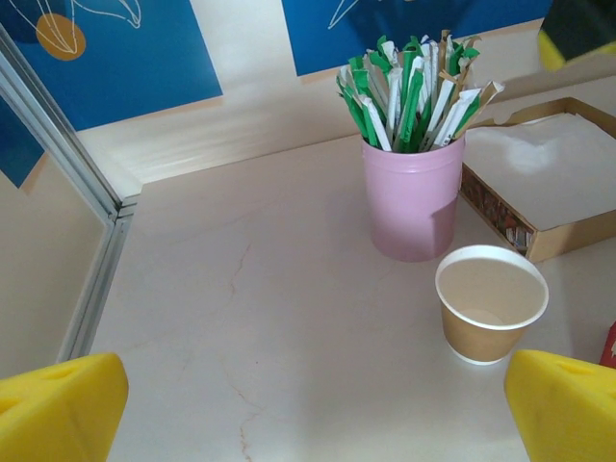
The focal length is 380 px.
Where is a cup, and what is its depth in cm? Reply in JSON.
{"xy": [493, 293], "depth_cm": 37.4}
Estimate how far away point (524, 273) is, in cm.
32.9
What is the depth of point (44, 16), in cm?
51.2
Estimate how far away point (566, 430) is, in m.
0.073
